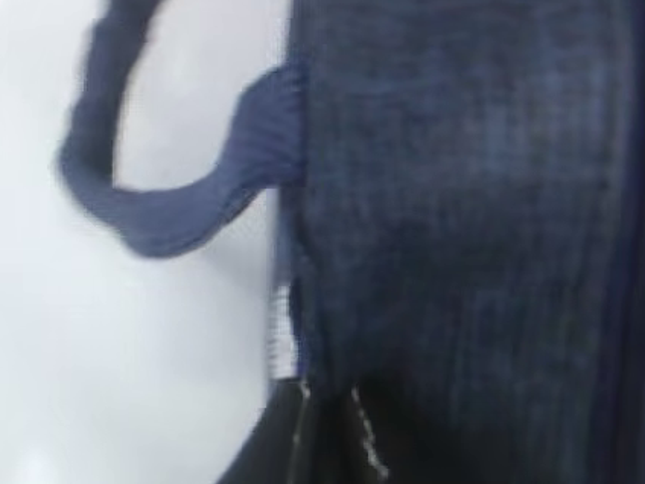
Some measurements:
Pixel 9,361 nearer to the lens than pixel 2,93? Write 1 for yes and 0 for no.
1
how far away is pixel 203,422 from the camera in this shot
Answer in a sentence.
I'd estimate 10.0 in.
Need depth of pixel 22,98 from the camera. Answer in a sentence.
That's 13.1 in.
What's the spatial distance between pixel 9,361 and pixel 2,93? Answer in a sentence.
That's roughly 5.2 in.
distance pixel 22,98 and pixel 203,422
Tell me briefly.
roughly 6.9 in
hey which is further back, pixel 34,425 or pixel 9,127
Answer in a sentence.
Pixel 9,127 is farther.
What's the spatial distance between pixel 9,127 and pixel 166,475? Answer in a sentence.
My estimate is 6.7 in.
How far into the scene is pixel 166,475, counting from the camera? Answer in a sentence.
The camera is 9.6 in from pixel 166,475.
